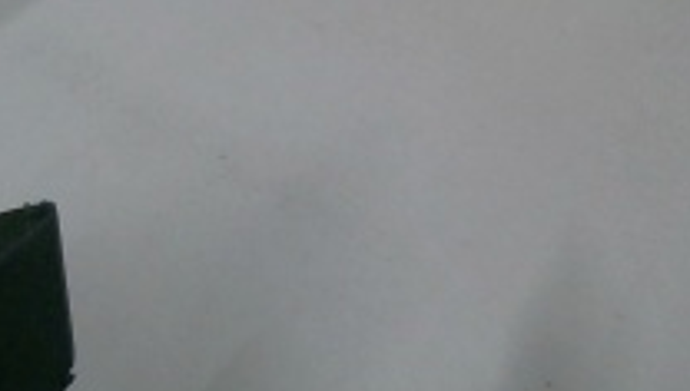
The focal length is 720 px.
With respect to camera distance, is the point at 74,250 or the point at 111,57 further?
the point at 111,57

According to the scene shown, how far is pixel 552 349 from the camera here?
0.458ft

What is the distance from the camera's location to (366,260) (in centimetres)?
14.7

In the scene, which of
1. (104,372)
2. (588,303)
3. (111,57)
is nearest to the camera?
(104,372)

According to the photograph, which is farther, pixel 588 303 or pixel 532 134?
pixel 532 134

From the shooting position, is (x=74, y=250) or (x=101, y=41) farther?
(x=101, y=41)

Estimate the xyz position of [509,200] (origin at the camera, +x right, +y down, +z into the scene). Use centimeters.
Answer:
(3.7, 0.1, 16.2)

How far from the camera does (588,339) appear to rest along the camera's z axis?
0.142 metres

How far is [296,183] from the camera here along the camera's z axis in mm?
156

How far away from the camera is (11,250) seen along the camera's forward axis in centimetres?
7.3

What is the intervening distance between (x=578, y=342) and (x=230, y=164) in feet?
0.266

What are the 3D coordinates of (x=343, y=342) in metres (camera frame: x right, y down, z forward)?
(0.000, 0.027, 0.135)

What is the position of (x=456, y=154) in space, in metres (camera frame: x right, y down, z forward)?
(0.026, -0.010, 0.168)

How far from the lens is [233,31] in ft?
0.603

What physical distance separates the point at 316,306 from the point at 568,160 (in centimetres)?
7.3

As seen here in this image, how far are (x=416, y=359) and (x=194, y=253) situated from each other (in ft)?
0.156

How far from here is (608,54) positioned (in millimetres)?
199

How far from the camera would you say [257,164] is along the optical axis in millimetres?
158

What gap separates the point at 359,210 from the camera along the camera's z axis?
0.154m

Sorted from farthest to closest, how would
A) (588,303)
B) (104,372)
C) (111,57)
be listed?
(111,57) > (588,303) > (104,372)

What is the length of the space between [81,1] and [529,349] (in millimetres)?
137

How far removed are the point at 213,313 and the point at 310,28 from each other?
8.6 cm

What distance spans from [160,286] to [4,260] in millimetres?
66
